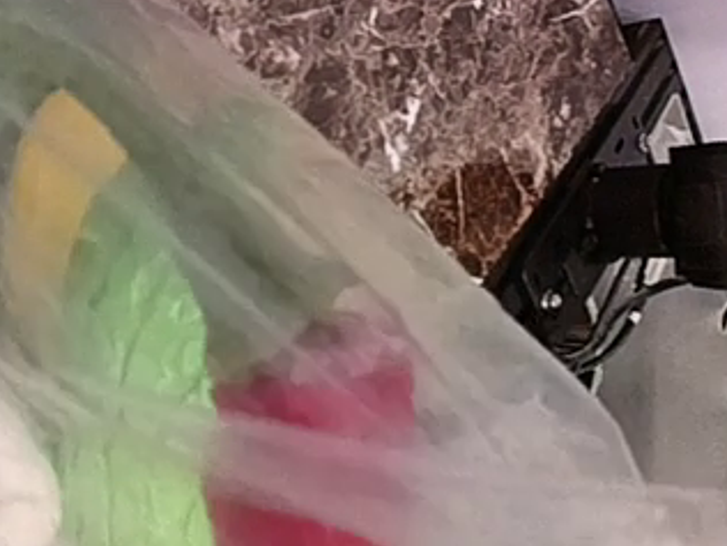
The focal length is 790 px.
[request] Pick the nearer of the spot at 226,12 and the spot at 712,100.
[reply] The spot at 226,12
[request] Distance of the spot at 226,12 relative to the spot at 656,277?
[reply] 39.4 cm
[request] Which object has the greater depth, the spot at 656,277 or the spot at 360,116?
[reply] The spot at 656,277
[request] distance the spot at 712,100 and the spot at 249,17
[reply] 50.7 cm
[request] For this image, determine the depth of the spot at 261,77.
[reply] 34.5 cm
[request] Tell me how far into the scene the spot at 249,17 sits, measured from the camera.
[reply] 33.8 cm
[request] distance from camera to the spot at 613,24?
[reply] 57.4 cm
[request] how far is the spot at 613,24 from the spot at 360,116 in real life
[reply] 29.4 cm
